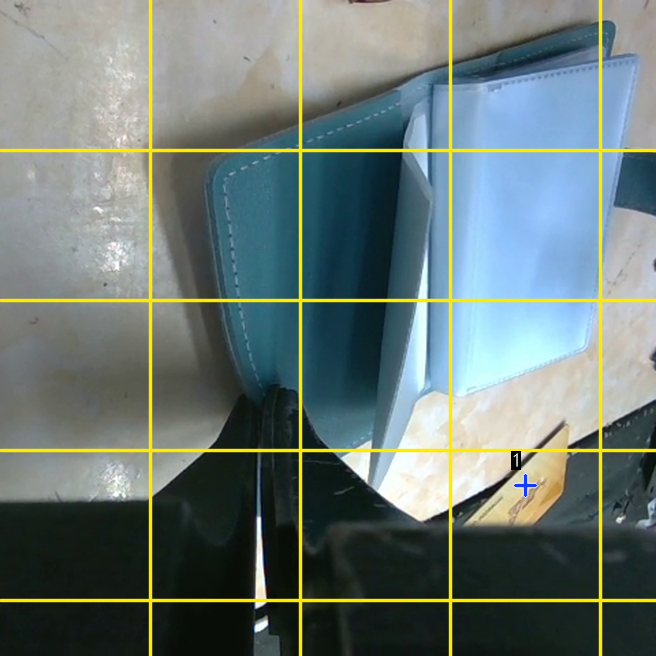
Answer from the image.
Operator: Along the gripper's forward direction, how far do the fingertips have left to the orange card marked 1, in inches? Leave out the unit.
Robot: 1.8
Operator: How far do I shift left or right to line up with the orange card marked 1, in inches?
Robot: right: 4.9
